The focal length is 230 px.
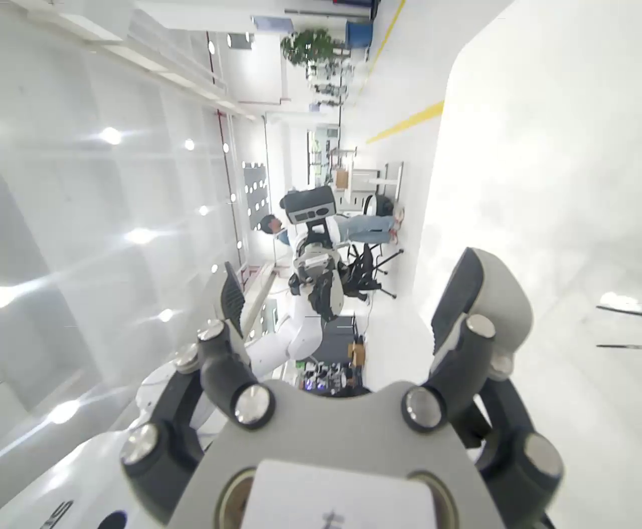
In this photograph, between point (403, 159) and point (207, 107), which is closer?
point (403, 159)

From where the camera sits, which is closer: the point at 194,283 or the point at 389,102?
the point at 389,102

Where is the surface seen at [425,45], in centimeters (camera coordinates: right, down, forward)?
(85.2, -202.0, 223.2)

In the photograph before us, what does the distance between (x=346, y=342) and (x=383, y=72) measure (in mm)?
5042

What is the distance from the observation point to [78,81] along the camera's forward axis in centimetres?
348.7

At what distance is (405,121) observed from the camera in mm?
2706

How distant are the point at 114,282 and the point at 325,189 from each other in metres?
5.295

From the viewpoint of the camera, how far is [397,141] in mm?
2993

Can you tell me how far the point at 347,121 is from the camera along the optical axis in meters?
6.472

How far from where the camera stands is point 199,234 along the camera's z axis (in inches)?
224.30

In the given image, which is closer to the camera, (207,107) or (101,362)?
(101,362)

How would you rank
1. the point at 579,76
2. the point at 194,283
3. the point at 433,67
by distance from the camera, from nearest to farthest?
the point at 579,76, the point at 433,67, the point at 194,283

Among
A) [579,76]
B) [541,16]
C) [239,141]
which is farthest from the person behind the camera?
[239,141]

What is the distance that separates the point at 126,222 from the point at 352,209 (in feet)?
13.505

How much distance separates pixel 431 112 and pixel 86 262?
5223 mm

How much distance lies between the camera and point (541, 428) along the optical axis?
0.249 metres

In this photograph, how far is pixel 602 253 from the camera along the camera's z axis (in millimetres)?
201

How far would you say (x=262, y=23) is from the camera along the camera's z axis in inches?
170.82

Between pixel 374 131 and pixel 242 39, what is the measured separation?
185.39 inches

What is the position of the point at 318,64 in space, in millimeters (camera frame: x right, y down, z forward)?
(-533, -4404, 5363)

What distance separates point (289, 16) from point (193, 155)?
3655mm

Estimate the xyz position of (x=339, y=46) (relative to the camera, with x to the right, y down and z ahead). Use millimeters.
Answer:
(-12, -4173, 4620)

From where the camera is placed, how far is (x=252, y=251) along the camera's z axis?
769.7 centimetres
